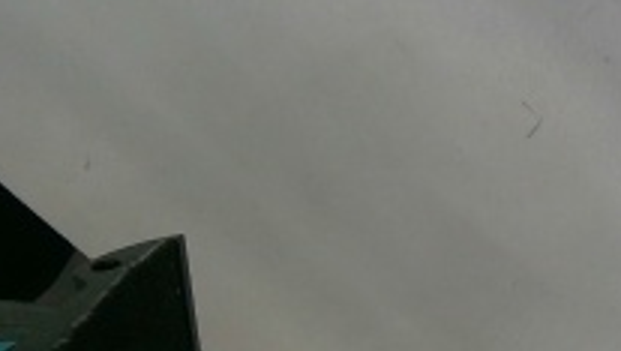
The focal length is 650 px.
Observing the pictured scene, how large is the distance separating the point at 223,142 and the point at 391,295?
0.172 ft

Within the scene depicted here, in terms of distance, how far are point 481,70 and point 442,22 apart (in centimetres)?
1.3

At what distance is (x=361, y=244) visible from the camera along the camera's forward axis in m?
0.152

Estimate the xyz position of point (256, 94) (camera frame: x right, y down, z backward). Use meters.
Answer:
(-0.011, -0.018, -0.155)

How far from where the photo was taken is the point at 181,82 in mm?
158

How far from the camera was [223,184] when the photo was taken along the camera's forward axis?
0.158 metres

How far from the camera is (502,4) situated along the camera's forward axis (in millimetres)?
140

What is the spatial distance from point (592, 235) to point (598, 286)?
12mm

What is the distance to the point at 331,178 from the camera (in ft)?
0.500

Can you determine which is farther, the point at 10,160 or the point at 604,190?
the point at 10,160

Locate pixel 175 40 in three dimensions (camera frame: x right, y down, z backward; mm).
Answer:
(-29, -30, -158)

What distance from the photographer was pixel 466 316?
0.148 metres

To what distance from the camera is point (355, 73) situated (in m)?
0.149

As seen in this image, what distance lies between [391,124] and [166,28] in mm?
55

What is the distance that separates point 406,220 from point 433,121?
2.3cm

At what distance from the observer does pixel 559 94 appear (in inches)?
5.48

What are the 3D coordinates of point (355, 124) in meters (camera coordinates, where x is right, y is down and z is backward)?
(0.011, -0.011, -0.150)

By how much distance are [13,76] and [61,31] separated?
16 millimetres

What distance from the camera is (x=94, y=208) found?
0.166 m
